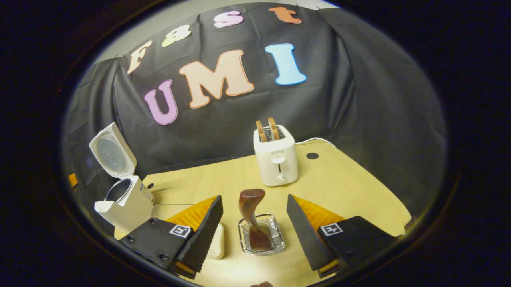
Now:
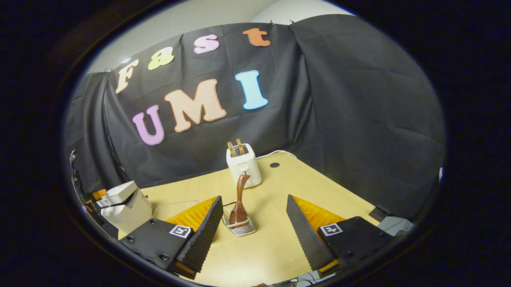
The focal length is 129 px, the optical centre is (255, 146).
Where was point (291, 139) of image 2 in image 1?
[331, 126]
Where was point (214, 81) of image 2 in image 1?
[239, 52]
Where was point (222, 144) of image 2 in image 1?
[248, 124]
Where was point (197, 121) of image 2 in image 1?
[217, 96]
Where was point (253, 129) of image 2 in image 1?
[287, 108]
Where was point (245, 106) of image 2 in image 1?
[278, 80]
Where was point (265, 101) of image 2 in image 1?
[302, 77]
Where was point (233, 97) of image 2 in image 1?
[263, 70]
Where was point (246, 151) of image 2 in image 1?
[281, 136]
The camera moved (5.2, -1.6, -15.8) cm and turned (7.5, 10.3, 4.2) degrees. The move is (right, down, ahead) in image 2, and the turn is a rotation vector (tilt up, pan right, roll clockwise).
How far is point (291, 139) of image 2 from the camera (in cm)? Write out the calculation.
Same point in image 1: (331, 126)
Lens distortion: too large to triangulate
Estimated depth ≈ 86.8 cm
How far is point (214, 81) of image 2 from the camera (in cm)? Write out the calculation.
Same point in image 1: (239, 52)
Lens distortion: too large to triangulate
Estimated depth ≈ 71.8 cm
